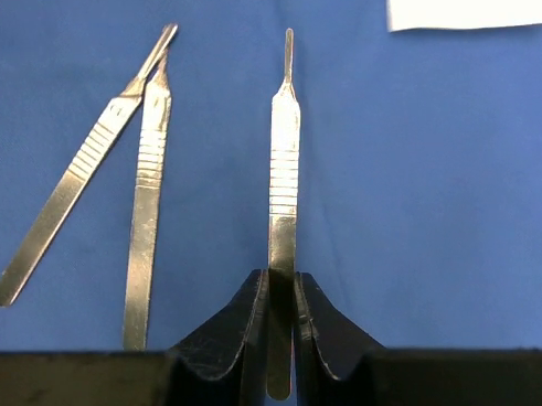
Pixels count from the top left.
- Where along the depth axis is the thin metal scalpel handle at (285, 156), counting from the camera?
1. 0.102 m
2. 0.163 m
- 2
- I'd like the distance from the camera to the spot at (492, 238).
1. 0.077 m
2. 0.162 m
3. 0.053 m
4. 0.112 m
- 2
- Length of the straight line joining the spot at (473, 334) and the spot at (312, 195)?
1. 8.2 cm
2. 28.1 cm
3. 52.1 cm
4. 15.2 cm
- 1
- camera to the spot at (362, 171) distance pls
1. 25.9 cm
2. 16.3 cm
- 2
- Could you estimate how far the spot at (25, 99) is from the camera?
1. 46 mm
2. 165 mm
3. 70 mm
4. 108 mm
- 2
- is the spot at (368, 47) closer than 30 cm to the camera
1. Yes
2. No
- 1
